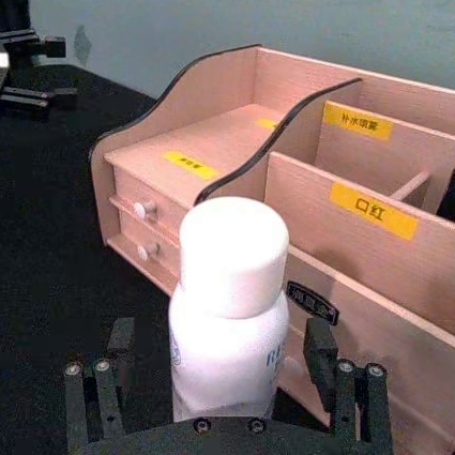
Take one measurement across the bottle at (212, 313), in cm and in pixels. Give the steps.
Actual span ≈ 4.2 cm
Endpoints: (168, 313), (288, 313)
Span in pixels = 288 - 168 = 120 px
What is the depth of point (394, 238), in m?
0.227
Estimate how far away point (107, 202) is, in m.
0.336
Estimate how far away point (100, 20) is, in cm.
72.3
